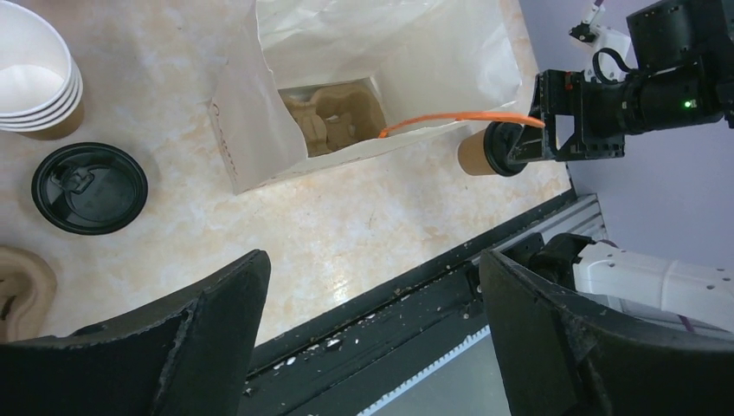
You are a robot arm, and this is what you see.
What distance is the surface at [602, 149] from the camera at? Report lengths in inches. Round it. approx. 17in
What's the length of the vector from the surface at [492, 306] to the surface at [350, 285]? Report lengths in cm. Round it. approx. 41cm
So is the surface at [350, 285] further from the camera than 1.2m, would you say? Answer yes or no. no
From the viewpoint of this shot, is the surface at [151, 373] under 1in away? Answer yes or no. no
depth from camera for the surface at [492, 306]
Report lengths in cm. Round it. approx. 13cm
